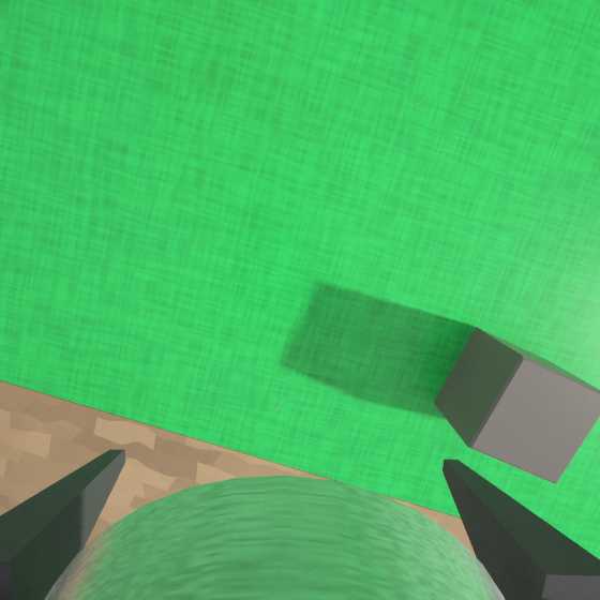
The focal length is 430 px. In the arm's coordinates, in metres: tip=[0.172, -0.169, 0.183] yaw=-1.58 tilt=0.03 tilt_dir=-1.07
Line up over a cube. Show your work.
Cube: at (518, 406)
Going straight down, the gripper lands at: (284, 354)
Gap right in the image ≈ 0.094 m
Gap up in the image ≈ -0.004 m
Image right, in the arm's axes = (cos(yaw), sin(yaw)) = (cos(-1.58), sin(-1.58)) = (-0.009, -1.000)
Image up, in the arm's axes = (-sin(yaw), cos(yaw)) = (1.000, -0.009)
Move = gap right × image right + gap up × image up = 0.094 × (-0.009, -1.000) + (-0.004) × (1.000, -0.009) = (-0.005, -0.094) m
New position = tip + move = (0.172, -0.169) + (-0.005, -0.094) = (0.167, -0.263) m
Length of the move = √((-0.005)² + (-0.094)²) = 0.094 m
Lined up before moving (within 0.02 m)? 0.094 ≥ 0.02, so no
